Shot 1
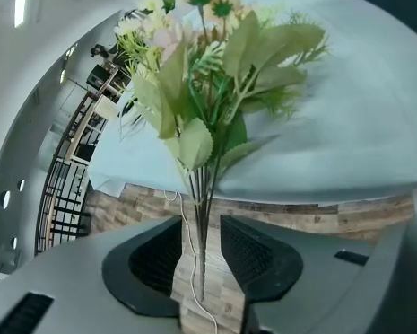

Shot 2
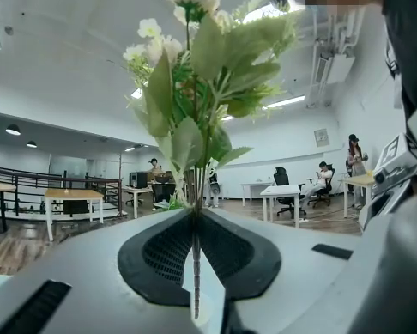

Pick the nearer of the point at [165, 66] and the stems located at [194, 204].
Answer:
the point at [165, 66]
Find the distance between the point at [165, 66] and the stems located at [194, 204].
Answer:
4.3 inches
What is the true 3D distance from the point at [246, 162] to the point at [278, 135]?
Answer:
62.5 inches
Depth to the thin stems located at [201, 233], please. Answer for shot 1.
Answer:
4.1 inches
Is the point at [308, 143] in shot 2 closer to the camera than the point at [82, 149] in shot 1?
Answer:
no
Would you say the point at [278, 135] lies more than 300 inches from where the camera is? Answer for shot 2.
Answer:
no
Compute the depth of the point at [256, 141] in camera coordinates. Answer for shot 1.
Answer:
4.0 inches
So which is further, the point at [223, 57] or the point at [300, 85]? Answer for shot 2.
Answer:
the point at [300, 85]
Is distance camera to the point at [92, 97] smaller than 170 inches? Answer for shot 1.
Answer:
yes
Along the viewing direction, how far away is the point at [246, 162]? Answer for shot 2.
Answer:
204.2 inches
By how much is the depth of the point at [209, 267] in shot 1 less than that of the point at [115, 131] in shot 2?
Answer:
84.1 inches
